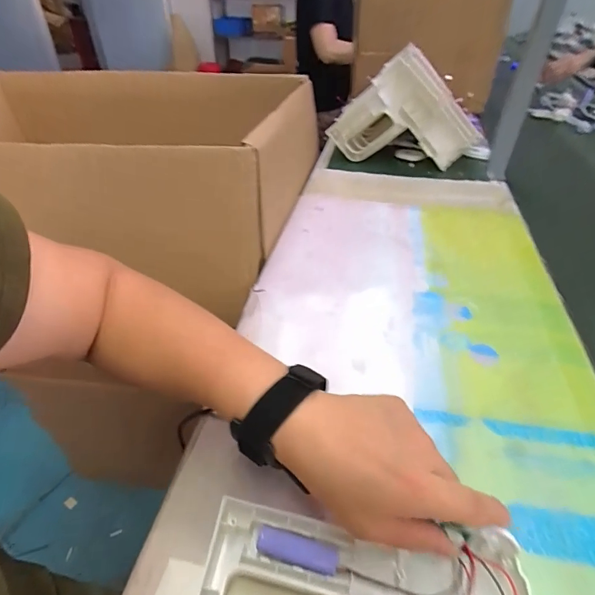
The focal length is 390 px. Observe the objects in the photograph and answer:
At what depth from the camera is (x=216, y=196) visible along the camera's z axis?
0.48m

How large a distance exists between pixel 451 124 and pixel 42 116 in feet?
2.97

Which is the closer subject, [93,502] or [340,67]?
[93,502]

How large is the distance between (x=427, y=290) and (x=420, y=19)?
94.0cm

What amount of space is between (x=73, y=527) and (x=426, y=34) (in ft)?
5.20

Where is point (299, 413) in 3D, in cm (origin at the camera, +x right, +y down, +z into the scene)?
(0.1, 6.8, 23.0)

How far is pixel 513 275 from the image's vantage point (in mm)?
459

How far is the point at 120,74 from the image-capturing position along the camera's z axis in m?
0.77

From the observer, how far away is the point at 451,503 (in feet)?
0.65

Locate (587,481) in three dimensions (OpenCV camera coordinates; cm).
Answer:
(21.6, 13.7, 29.1)

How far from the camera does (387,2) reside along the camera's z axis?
0.97 meters

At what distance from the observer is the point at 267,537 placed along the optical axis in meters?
0.24

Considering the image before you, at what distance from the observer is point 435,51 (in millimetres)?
1122

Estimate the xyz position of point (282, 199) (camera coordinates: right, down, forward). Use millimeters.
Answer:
(-24, -160, 638)

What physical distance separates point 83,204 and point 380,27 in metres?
0.97

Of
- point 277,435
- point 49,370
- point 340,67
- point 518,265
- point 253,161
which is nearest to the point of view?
point 277,435

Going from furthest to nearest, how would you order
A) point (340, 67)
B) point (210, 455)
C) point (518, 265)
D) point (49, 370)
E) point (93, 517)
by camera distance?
1. point (340, 67)
2. point (93, 517)
3. point (49, 370)
4. point (518, 265)
5. point (210, 455)

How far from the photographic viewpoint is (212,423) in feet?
1.08

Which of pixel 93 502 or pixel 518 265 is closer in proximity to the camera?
pixel 518 265

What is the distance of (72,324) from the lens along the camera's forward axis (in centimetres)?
25.7

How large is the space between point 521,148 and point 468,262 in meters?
0.78

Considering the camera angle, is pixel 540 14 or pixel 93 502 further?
pixel 93 502

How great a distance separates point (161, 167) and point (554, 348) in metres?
0.47
